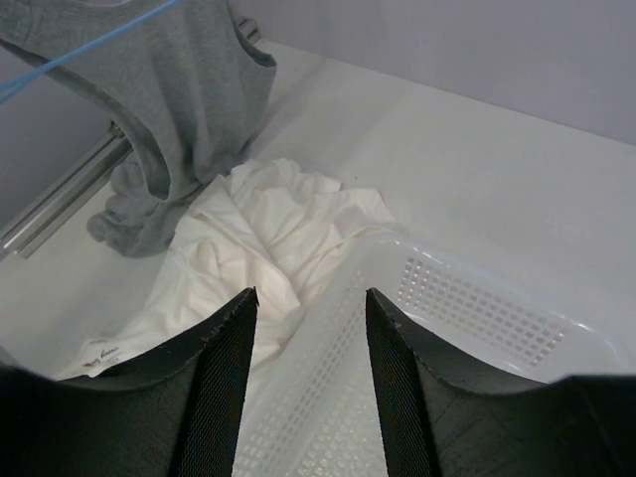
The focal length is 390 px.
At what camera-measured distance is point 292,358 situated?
14.41 inches

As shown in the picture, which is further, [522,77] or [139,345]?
[522,77]

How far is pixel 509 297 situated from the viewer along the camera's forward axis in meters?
0.370

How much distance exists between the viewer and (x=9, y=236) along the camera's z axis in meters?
0.576

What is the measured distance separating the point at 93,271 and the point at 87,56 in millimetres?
328

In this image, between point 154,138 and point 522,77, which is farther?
point 522,77

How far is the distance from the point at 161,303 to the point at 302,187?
24.8 cm

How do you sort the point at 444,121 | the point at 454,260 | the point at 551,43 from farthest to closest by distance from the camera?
the point at 444,121 → the point at 551,43 → the point at 454,260

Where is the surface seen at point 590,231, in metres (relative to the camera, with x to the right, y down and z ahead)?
(0.355, -0.014, 0.501)

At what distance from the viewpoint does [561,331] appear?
35.8 centimetres

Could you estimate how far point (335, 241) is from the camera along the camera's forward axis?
50.1 centimetres

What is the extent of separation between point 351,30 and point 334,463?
0.657 meters

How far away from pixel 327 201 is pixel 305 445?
320 millimetres

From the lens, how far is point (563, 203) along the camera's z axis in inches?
20.69

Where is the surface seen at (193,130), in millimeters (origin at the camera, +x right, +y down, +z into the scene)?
(-166, -148, 516)

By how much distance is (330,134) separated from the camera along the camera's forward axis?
646mm

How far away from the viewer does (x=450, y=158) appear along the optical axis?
58.9 centimetres

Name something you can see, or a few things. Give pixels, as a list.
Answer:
- clear perforated plastic basket (467,308)
